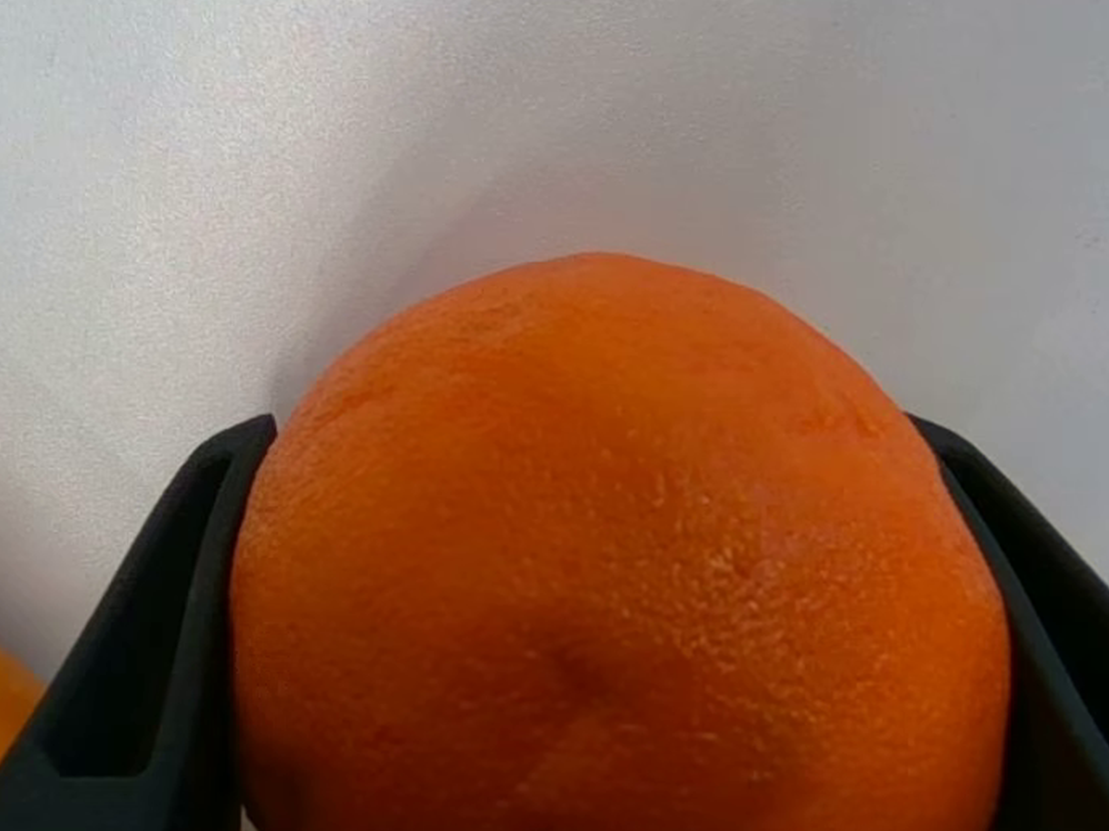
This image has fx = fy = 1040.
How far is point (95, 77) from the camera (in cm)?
11.7
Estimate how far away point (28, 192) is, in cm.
12.1
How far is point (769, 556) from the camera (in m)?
0.075
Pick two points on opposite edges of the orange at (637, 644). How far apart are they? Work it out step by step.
Physical span ≈ 6.3 cm
Edge pixels: (234, 649), (1007, 641)
Span in the image = sqrt((1007 - 234)^2 + (649 - 641)^2) = 773 px
